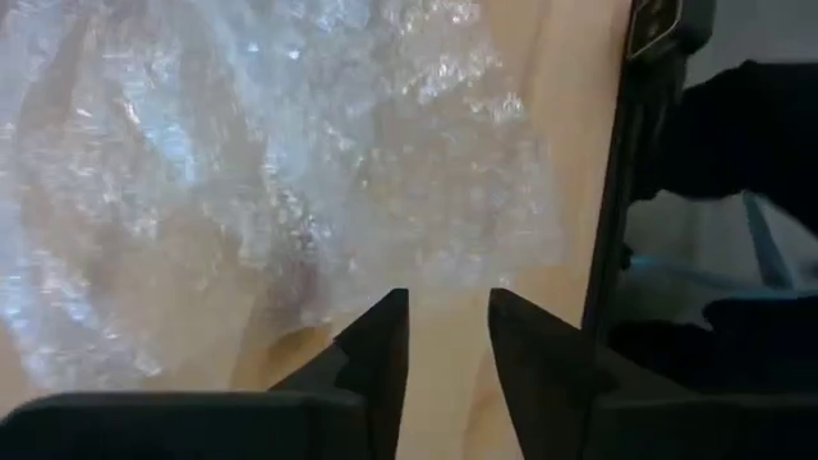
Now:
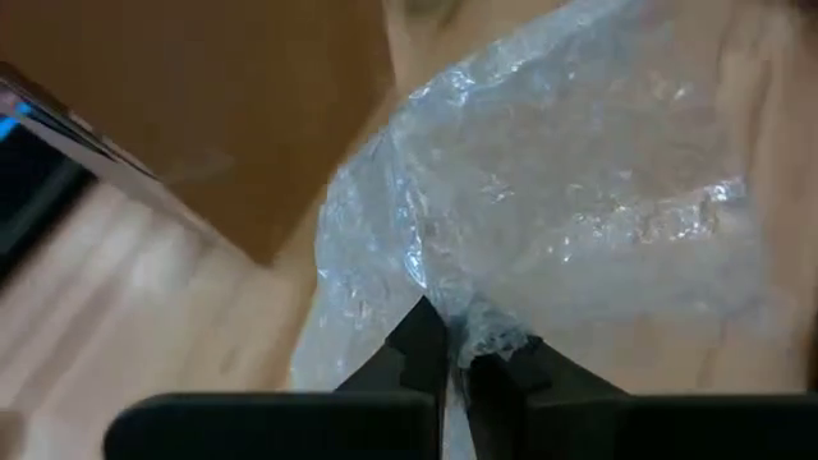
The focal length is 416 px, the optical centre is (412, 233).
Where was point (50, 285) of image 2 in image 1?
out of view
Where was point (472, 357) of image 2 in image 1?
on the gripper
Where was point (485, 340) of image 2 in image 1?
on the gripper
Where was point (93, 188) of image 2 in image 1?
out of view
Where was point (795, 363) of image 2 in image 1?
[613, 47]
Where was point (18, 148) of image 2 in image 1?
out of view
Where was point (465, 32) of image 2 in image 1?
out of view
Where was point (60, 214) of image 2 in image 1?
out of view
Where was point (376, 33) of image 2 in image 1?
out of view
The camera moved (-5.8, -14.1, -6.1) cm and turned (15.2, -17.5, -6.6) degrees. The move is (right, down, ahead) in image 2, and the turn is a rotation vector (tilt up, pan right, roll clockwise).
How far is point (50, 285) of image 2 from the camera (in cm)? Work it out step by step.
Match in image 1: out of view, so can't triangulate
Depth ≈ 43.2 cm
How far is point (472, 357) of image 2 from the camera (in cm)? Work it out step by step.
Match in image 1: it moves with the camera, so can't triangulate
Depth ≈ 8.2 cm
